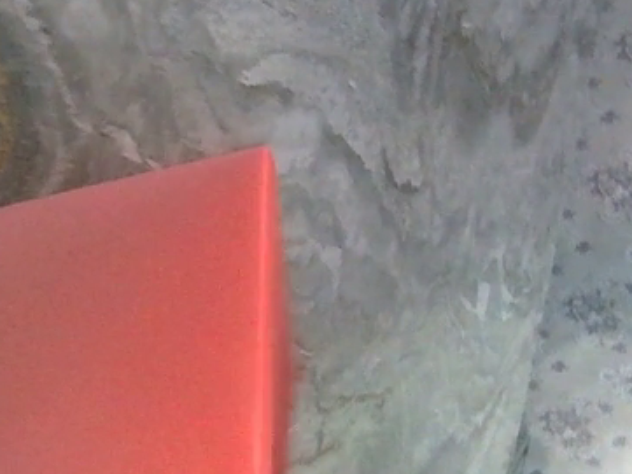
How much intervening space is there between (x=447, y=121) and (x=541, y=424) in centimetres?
49.5

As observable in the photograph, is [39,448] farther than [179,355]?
No

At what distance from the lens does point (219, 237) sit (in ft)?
0.45

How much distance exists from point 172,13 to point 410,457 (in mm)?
243

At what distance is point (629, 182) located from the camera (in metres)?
0.60

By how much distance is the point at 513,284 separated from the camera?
0.44 meters

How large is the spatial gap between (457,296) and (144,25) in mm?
239

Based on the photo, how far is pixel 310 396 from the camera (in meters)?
0.20

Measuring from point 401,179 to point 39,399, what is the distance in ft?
0.49

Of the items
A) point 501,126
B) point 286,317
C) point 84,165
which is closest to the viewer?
point 84,165

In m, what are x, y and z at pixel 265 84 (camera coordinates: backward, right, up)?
(-0.146, -0.011, 0.032)

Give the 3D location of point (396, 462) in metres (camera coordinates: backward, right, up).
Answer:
(-0.289, 0.034, -0.095)

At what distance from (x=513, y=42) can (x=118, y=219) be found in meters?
0.26

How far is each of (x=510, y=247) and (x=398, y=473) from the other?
6.56 inches

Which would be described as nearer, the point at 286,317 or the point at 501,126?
the point at 286,317

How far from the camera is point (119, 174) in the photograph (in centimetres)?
11.2

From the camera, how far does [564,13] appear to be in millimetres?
413

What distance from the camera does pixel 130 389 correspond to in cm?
12.3

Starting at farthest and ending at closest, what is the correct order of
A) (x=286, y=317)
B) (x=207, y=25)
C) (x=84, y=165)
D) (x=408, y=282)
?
(x=408, y=282)
(x=286, y=317)
(x=207, y=25)
(x=84, y=165)

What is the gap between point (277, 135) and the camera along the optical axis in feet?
0.50

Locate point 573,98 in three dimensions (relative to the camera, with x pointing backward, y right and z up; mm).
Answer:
(-493, 176, 95)

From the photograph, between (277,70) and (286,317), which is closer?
(277,70)

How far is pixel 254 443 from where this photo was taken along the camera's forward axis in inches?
6.53
